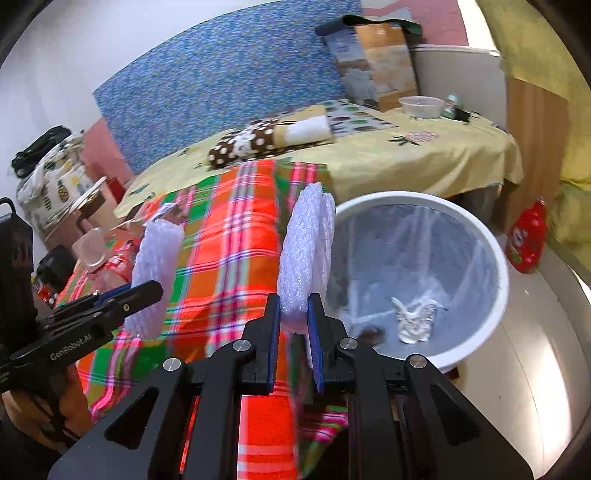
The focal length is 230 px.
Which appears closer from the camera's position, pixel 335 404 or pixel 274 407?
pixel 274 407

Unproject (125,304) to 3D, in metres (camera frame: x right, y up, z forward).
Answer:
(-0.117, -0.042, 0.128)

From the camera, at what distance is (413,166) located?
54.8 cm

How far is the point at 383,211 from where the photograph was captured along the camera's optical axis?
303mm

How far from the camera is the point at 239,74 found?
1088mm

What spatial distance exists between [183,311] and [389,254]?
0.303 meters

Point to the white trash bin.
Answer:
(502, 273)

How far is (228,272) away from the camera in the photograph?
26.5 cm

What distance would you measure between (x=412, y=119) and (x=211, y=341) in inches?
41.33

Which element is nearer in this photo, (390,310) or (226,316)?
(226,316)

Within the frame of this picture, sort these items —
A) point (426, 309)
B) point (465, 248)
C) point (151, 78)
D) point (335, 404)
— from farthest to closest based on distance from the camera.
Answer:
point (151, 78)
point (426, 309)
point (465, 248)
point (335, 404)

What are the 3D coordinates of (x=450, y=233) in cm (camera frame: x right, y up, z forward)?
(22.0, 1.7, 25.5)

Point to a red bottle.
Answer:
(526, 240)

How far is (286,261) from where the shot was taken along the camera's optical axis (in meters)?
0.145

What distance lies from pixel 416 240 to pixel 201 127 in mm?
1463

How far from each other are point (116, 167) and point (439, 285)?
1947 millimetres

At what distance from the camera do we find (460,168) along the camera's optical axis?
534 mm

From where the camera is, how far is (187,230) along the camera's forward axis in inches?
14.52

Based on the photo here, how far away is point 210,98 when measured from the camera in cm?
116.3
